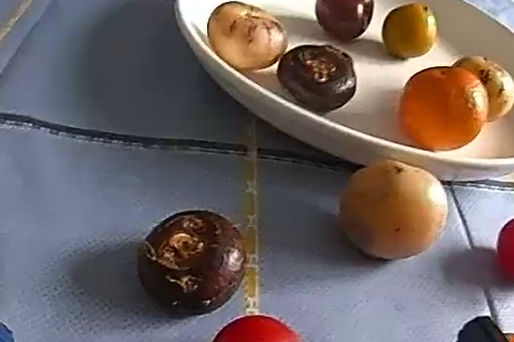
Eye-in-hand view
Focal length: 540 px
Q: Tell me how wide the dark wrinkled fruit located at (189, 255) is. A rough figure will do.
A: 4 centimeters
